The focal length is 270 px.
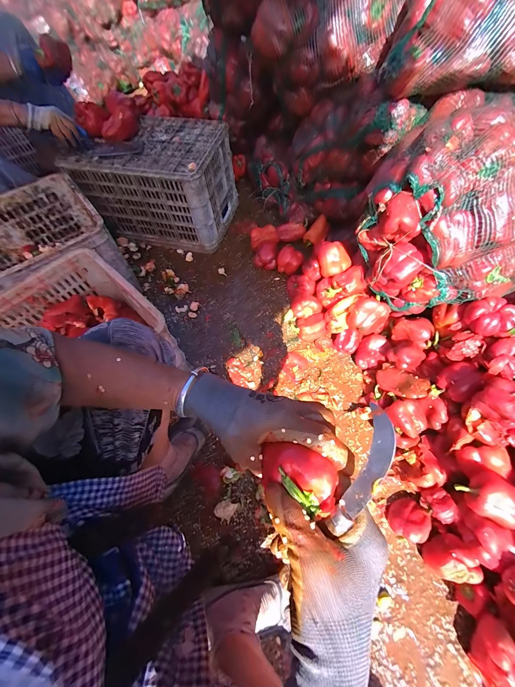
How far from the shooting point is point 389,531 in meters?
0.59

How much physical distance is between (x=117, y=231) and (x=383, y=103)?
95.8cm

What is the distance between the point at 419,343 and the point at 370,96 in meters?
0.63

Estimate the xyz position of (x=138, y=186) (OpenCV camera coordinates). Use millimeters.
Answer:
(-383, -506, 867)

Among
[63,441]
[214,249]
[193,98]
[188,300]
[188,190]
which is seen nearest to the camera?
[63,441]

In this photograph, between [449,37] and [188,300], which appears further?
[188,300]

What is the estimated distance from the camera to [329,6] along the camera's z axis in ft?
2.17

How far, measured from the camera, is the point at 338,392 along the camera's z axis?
75.4cm

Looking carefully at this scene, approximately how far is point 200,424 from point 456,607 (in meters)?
0.65

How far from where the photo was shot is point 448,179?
489 millimetres

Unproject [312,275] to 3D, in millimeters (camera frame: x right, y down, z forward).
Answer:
(178, -221, 879)

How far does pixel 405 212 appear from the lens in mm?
542

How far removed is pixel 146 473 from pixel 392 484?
0.56 metres

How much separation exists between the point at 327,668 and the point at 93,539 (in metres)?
0.29

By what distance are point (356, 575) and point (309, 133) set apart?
1.09m

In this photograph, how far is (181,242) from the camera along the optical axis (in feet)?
3.40

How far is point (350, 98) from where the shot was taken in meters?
0.75

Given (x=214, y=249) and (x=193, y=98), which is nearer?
(x=214, y=249)

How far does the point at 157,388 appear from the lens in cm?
28.9

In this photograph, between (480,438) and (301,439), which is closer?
(301,439)

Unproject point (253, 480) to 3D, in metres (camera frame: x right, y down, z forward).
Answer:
(-0.009, 0.337, 0.661)

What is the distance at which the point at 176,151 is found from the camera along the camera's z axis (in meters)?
0.87

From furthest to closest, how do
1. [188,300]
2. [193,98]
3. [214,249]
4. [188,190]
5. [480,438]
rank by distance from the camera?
[193,98] > [214,249] > [188,300] > [188,190] > [480,438]
